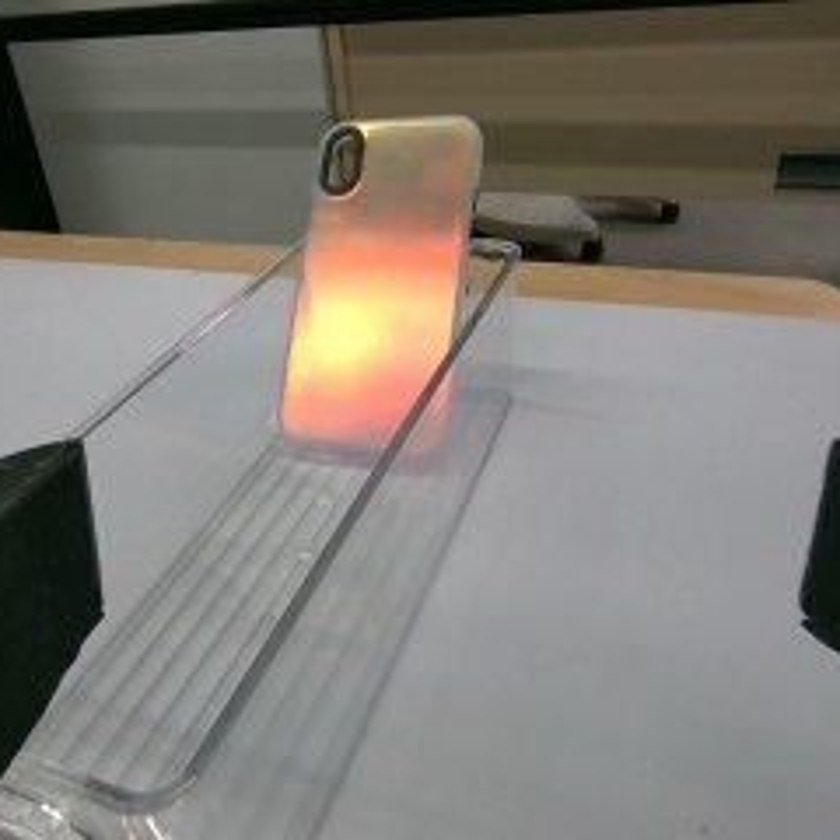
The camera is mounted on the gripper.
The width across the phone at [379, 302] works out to 7 cm.
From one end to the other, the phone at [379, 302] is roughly 14 cm.
